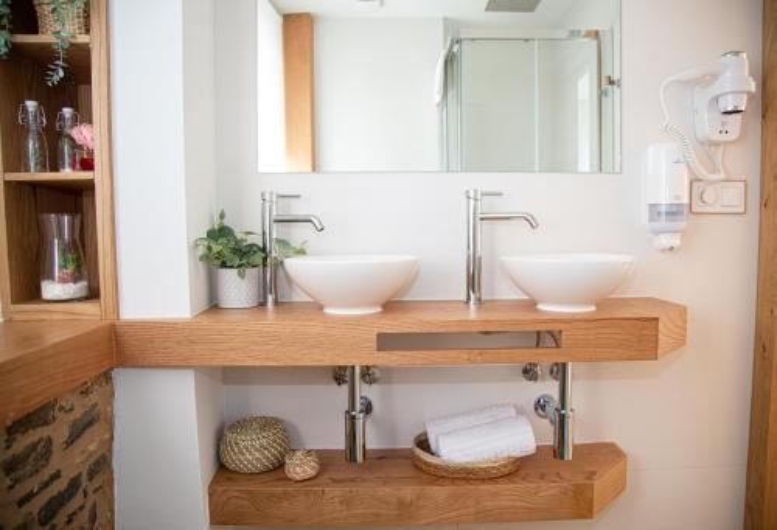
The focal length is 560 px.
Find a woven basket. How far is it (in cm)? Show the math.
Position in the image: (460, 467)
Opposite edges: (414, 457), (515, 471)
Size in the image = sqrt((515 - 414)**2 + (471 - 457)**2) = 102 px
Physical size ~ 27.0 cm
Depth = focal length * physical size / size in the image = 560 * 27.0 / 102 = 148.2 cm
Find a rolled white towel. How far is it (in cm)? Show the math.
Position in the image: (490, 440)
Opposite edges: (440, 448), (533, 434)
Size in the image = sqrt((533 - 440)**2 + (448 - 434)**2) = 94 px
Physical size ~ 25.4 cm
Depth = focal length * physical size / size in the image = 560 * 25.4 / 94 = 151.3 cm
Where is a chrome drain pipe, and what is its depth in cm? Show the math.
Position in the image: (560, 411)
Opposite edges: (558, 362), (561, 459)
Size in the image = sqrt((561 - 558)**2 + (459 - 362)**2) = 97 px
Physical size ~ 26.3 cm
Depth = focal length * physical size / size in the image = 560 * 26.3 / 97 = 151.8 cm
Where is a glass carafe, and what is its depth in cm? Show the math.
Position in the image: (62, 258)
Opposite edges: (59, 213), (66, 299)
Size in the image = sqrt((66 - 59)**2 + (299 - 213)**2) = 86 px
Physical size ~ 21.9 cm
Depth = focal length * physical size / size in the image = 560 * 21.9 / 86 = 142.6 cm
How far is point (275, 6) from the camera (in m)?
1.67
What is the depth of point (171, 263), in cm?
140.0
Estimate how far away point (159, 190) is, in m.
1.38
